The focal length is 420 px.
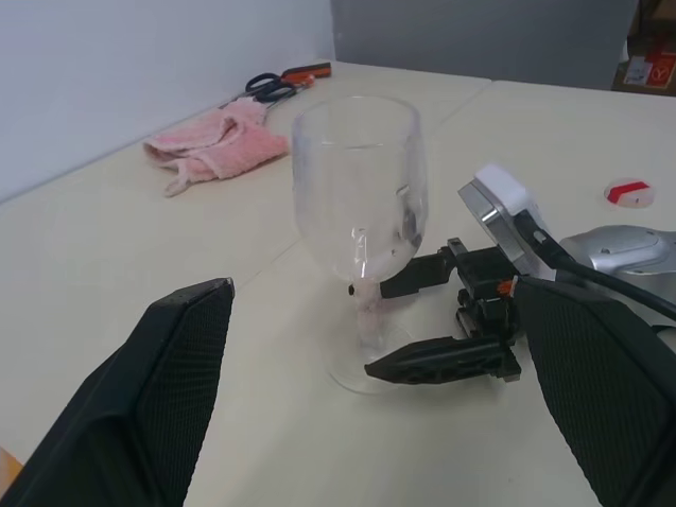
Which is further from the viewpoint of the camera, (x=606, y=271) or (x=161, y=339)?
(x=606, y=271)

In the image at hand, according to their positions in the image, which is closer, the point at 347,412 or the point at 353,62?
the point at 347,412

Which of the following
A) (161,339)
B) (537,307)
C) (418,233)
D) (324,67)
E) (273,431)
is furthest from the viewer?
(324,67)

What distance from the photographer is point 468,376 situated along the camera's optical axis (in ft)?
0.728

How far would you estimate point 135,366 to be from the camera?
6.3 cm

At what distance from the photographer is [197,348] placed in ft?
0.255

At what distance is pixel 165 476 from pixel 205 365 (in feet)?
0.070

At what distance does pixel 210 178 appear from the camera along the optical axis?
1.670 ft

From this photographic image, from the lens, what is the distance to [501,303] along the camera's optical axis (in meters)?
0.225

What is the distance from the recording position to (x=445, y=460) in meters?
0.227

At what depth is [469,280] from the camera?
0.244m

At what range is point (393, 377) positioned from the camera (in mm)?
223

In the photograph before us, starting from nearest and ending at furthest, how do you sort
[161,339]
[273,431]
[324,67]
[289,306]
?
[161,339] < [273,431] < [289,306] < [324,67]

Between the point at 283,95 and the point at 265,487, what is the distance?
2.159 feet

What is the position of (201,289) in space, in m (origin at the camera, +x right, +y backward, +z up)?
(-0.029, -0.088, -0.008)

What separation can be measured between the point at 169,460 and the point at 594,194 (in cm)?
45.3

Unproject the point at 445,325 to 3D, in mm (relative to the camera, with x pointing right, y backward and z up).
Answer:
(77, -299, -52)

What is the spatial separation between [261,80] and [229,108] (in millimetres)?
184

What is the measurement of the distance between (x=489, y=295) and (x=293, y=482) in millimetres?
150

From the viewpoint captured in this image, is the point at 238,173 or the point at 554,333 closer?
the point at 554,333

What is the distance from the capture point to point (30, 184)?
53.1 cm

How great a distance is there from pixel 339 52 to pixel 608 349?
1.033m

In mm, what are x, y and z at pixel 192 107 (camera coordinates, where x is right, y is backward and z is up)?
(-243, -697, 246)
